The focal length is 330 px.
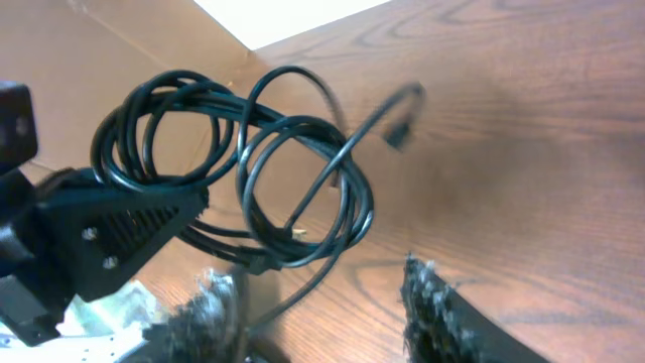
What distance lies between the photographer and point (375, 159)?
0.545 meters

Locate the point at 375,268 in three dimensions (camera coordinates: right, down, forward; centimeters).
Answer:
(7.9, 12.5, 46.0)

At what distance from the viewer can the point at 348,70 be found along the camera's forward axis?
70.3 cm

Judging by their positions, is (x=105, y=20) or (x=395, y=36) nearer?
(x=395, y=36)

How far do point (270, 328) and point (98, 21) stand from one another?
0.851m

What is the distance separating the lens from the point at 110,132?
192 millimetres

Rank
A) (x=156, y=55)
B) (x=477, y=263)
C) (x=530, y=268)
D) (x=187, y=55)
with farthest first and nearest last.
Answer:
(x=187, y=55) → (x=156, y=55) → (x=477, y=263) → (x=530, y=268)

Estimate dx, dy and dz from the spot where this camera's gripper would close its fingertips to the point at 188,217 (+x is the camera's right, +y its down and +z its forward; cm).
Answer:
(-8.1, -1.2, 10.7)

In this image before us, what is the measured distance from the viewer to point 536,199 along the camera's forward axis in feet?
1.197

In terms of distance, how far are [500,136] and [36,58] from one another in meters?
0.977

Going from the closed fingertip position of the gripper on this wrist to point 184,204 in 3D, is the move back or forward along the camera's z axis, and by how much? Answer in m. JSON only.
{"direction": "forward", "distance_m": 0.103}

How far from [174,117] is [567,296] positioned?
3.301ft

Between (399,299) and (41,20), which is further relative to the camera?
(41,20)

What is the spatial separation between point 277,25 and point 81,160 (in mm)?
643

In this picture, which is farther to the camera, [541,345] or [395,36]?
[395,36]

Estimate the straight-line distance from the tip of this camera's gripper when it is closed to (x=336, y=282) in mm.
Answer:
415

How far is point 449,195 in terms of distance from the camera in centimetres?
43.5

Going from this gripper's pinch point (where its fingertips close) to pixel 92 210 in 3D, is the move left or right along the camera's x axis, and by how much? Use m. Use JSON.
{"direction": "left", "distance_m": 0.124}

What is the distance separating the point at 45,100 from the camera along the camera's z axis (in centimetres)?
77.4

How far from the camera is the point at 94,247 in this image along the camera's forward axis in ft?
0.599

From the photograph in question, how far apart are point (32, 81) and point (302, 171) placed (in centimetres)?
67.6

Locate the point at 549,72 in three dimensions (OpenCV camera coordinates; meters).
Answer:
(0.297, -0.139, 0.418)

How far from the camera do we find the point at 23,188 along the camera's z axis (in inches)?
7.23

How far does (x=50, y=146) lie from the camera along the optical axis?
2.605ft

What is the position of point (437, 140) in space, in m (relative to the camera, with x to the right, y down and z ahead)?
(0.175, -0.058, 0.482)

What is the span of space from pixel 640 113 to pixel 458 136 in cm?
18.6

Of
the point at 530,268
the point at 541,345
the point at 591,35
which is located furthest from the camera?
the point at 591,35
